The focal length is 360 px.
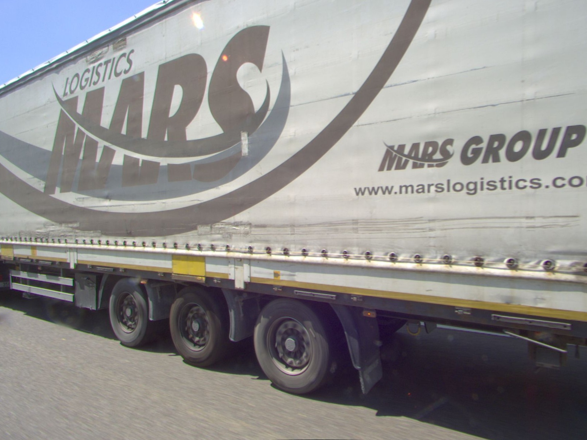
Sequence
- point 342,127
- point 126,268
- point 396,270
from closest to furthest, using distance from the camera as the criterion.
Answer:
point 396,270 < point 342,127 < point 126,268

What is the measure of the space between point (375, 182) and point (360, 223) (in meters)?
0.33

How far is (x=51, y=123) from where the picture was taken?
587 centimetres

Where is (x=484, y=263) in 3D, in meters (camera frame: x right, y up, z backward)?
(1.25, -0.27, -2.28)

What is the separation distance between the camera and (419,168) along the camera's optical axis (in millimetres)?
2535

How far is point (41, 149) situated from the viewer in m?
6.06

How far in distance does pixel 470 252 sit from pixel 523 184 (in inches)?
20.5

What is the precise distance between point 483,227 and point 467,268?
278 mm

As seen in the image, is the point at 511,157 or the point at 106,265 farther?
the point at 106,265

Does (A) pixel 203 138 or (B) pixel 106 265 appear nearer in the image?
(A) pixel 203 138

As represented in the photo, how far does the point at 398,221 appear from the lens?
263 cm

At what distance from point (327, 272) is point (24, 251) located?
5.96 m

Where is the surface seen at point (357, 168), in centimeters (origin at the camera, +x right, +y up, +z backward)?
(51, 39, -282)

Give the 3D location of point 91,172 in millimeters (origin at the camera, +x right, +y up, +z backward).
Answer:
(-2758, 627, -5134)

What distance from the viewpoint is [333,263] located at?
291cm

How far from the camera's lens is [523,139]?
217cm

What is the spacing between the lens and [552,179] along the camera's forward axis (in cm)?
207

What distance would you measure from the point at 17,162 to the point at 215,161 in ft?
16.3

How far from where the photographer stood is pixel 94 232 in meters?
5.07

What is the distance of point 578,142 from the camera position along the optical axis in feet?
6.51

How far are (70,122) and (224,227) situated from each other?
3.53 meters

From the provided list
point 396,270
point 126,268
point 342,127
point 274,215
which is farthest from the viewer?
point 126,268

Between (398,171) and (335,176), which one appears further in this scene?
(335,176)
